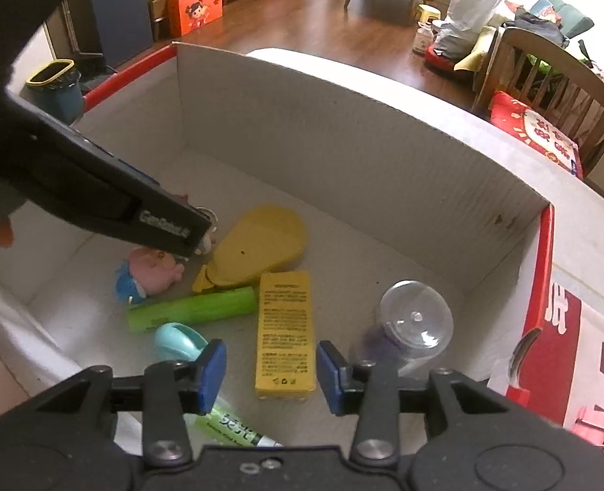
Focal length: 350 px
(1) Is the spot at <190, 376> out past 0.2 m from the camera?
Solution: no
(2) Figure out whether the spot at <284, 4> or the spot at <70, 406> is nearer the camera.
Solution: the spot at <70, 406>
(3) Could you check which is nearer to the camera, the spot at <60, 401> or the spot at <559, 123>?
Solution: the spot at <60, 401>
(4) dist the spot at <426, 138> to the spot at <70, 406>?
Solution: 0.205 m
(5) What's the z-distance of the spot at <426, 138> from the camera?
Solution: 0.190 m
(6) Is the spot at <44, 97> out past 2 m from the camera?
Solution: no
